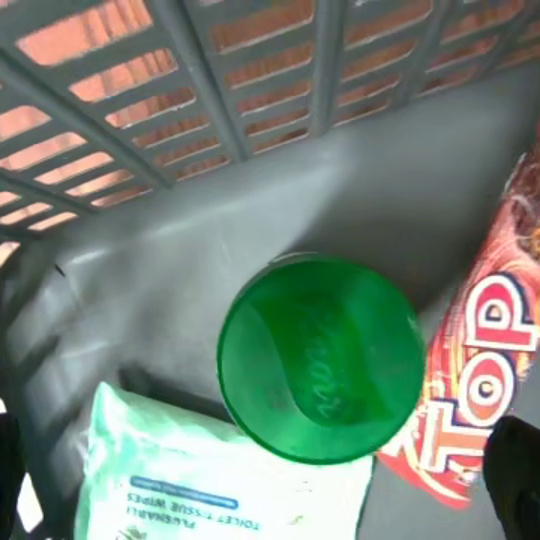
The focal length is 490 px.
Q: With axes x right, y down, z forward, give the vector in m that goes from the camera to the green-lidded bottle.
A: (0.022, 0.027, 0.151)
